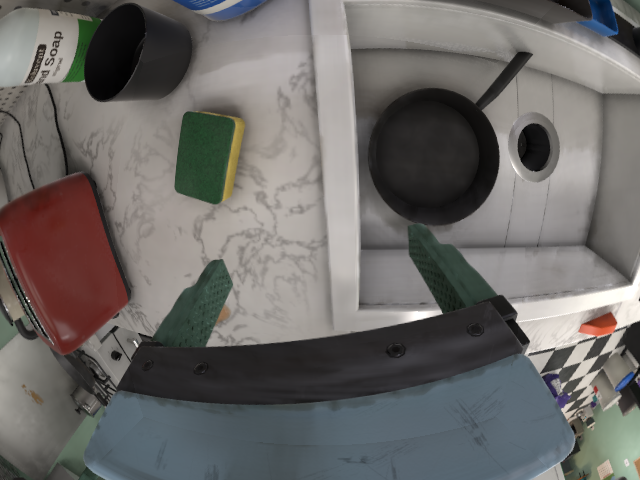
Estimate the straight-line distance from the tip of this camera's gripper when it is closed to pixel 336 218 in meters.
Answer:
0.128

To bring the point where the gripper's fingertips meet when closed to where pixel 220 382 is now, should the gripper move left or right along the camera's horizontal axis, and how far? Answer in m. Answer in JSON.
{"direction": "left", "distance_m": 0.022}

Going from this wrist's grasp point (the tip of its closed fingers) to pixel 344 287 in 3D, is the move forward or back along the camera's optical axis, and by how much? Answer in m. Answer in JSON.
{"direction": "forward", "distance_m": 0.155}

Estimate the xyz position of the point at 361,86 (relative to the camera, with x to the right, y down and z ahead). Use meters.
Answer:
(0.066, -0.244, 0.363)

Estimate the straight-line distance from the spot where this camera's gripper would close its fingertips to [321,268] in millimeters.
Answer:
165

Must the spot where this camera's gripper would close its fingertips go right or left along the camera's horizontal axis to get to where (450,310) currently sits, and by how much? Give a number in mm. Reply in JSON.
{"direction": "right", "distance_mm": 55}

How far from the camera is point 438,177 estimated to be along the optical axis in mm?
398

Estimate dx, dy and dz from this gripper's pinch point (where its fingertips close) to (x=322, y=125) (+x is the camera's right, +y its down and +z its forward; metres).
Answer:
(0.005, -0.121, 0.085)

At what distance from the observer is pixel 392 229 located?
0.453 m

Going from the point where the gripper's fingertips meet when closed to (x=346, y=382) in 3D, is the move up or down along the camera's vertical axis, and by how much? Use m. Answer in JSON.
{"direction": "down", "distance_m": 0.020}

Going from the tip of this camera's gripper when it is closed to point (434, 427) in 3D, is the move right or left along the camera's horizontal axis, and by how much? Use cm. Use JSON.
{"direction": "right", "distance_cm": 2.3}

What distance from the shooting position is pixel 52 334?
0.218 metres

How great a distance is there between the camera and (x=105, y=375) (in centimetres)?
65.6

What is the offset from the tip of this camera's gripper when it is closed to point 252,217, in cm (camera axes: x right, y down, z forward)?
(-7.7, -3.7, 14.9)

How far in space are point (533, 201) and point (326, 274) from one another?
425 mm

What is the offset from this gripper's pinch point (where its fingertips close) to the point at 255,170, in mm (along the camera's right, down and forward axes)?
(-69, -87, 125)

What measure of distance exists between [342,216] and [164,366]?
0.231 meters

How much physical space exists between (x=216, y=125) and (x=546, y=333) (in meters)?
0.568

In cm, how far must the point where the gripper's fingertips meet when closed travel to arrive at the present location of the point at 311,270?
16.9

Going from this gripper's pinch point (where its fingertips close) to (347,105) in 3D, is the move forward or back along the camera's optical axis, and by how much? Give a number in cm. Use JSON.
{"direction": "forward", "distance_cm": 7.3}
